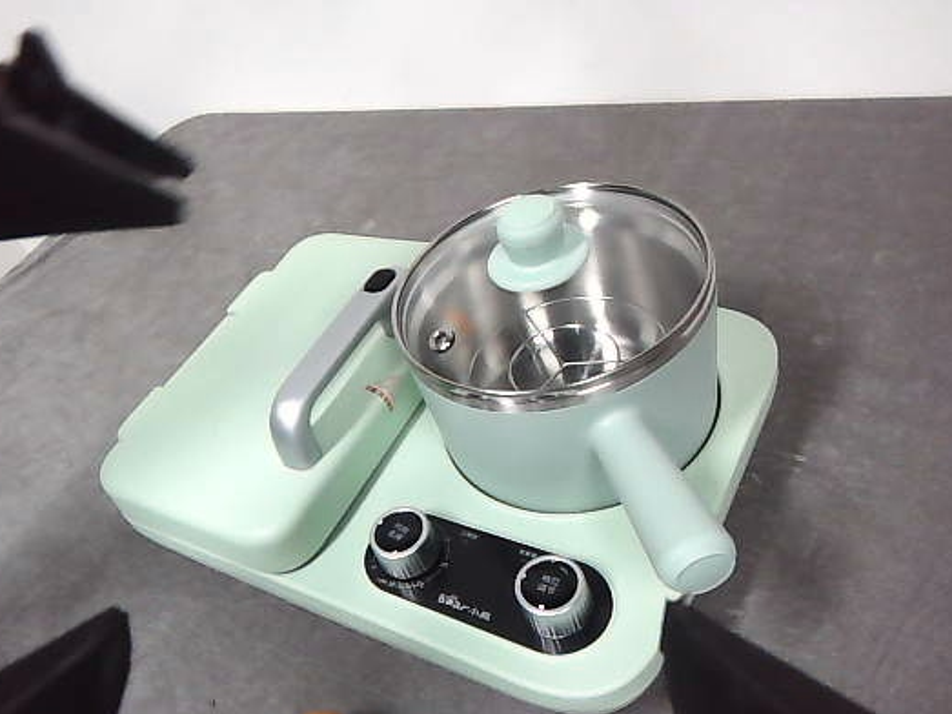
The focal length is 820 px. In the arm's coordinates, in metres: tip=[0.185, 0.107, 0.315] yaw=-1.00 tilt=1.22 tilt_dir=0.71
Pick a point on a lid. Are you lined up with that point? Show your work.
Lid: pixel (556, 295)
Going straight down, the gripper lands: below the image
Gap right in the image: about 0.033 m
Gap up in the image: about 0.279 m
Image right, in the arm's axes = (cos(yaw), sin(yaw)) = (cos(-1.00), sin(-1.00)) = (0.540, -0.841)
Image up, in the arm's axes = (-sin(yaw), cos(yaw)) = (0.841, 0.540)
Move = gap right * image right + gap up * image up = 0.033 * (0.540, -0.841) + 0.279 * (0.841, 0.540) = (0.252, 0.123) m
Target = tip + move = (0.185, 0.107) + (0.252, 0.123) = (0.437, 0.230) m
Distance to move = sqrt(0.252^2 + 0.123^2) = 0.280 m
Lined up (within 0.02 m)? 0.280 >= 0.02, so no
